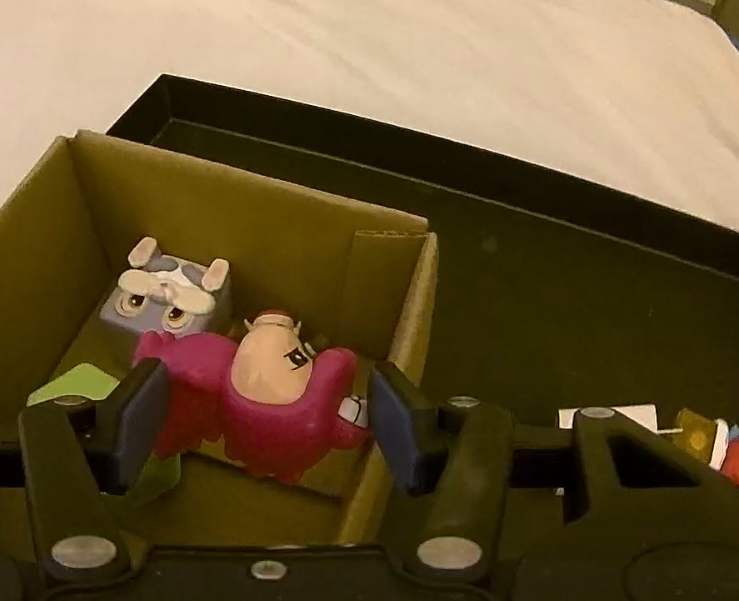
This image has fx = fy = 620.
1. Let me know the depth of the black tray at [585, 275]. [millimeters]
325 mm
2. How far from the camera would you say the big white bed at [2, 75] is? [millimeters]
379 mm
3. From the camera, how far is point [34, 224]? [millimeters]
213 mm
